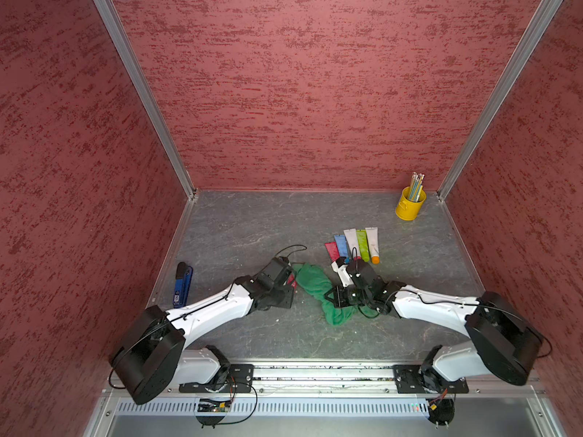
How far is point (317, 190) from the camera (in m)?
1.268
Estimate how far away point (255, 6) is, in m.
0.717
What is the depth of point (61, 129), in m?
0.603
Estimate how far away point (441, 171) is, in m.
1.180
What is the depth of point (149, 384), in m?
0.411
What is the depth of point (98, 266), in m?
0.716
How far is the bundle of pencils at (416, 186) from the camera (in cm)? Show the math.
Edges: (412, 200), (419, 173)
True size ~ 11.2 cm
Size in pixels = sqrt((419 - 412)**2 + (200 - 173)**2) = 28 px
Focal length ~ 260 px
Distance = focal length * true size / size in pixels = 260 * 11.2 / 28 = 104.0 cm
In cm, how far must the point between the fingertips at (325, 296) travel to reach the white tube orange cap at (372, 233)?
35.6
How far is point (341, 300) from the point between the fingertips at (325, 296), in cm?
10.4
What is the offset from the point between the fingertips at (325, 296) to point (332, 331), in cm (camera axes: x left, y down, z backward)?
-2.3, 10.3, 2.3
